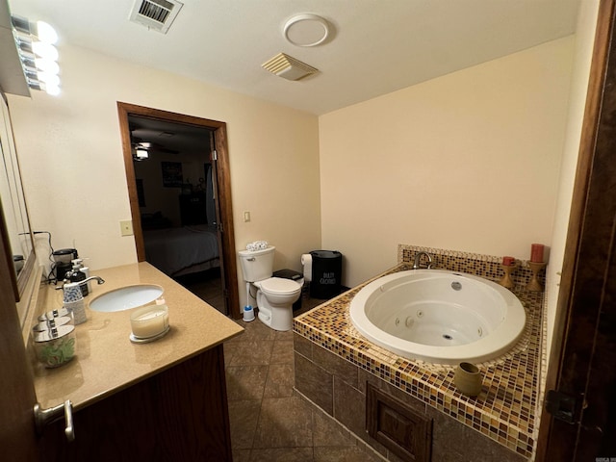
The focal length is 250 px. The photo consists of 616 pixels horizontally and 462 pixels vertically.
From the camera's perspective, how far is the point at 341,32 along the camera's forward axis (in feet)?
5.16

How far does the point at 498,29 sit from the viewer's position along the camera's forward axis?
1595 millimetres

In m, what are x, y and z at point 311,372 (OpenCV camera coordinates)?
(0.02, 0.87, 1.54)

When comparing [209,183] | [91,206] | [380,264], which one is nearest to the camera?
[91,206]

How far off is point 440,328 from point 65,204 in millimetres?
2941

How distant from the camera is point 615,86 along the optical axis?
1.31 feet

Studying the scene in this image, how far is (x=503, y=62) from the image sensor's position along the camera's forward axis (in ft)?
6.33

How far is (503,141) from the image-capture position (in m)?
2.01

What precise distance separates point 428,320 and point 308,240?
1.67 meters

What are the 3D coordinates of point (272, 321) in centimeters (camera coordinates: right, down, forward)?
(-35, 90, 247)

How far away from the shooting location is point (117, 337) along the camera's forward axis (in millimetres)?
960

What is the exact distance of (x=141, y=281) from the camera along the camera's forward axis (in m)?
1.58

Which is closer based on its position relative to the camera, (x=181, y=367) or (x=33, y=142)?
(x=181, y=367)

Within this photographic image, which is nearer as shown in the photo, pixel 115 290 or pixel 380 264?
pixel 115 290

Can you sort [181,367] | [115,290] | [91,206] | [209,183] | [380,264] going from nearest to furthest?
[181,367] < [115,290] < [91,206] < [380,264] < [209,183]

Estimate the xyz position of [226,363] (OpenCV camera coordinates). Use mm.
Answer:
(-660, 1074, 2027)

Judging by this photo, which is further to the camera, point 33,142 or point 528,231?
point 528,231

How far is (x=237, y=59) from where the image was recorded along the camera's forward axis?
185 cm

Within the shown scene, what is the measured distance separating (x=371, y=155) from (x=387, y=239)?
37.6 inches

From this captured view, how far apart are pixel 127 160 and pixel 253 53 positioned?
122 cm

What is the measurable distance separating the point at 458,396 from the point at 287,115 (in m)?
2.86

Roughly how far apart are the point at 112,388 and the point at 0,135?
1182mm

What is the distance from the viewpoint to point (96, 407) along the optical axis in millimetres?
763
